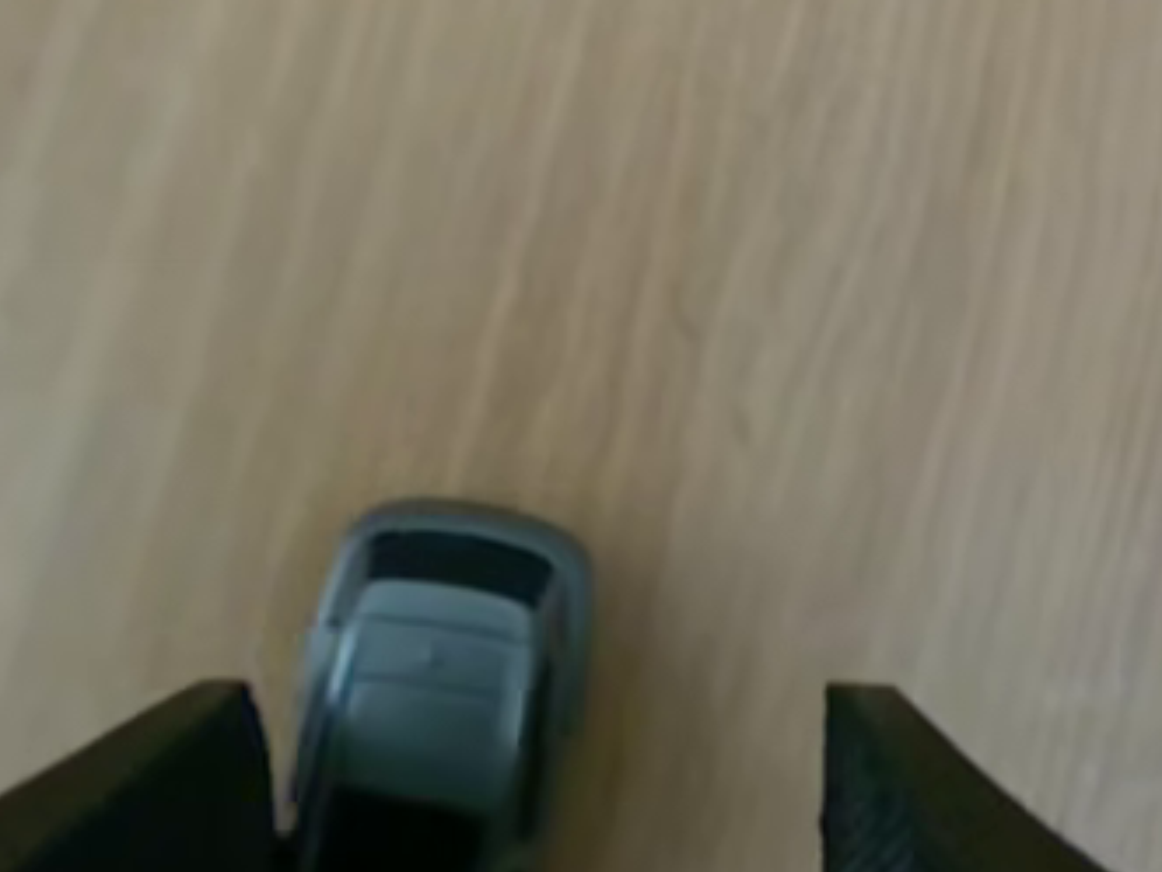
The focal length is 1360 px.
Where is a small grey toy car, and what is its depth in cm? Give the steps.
Location: (446, 670)
Opposite edges: (295, 826), (536, 870)
Size in pixels = sqrt((536 - 295)**2 + (870 - 826)**2) = 245 px
Real size ~ 2.2 cm
Distance from the camera = focal length * real size / size in pixels = 1360 * 2.2 / 245 = 12.2 cm
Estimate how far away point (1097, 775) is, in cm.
15.2
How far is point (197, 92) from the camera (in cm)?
15.0
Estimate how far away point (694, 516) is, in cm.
15.0
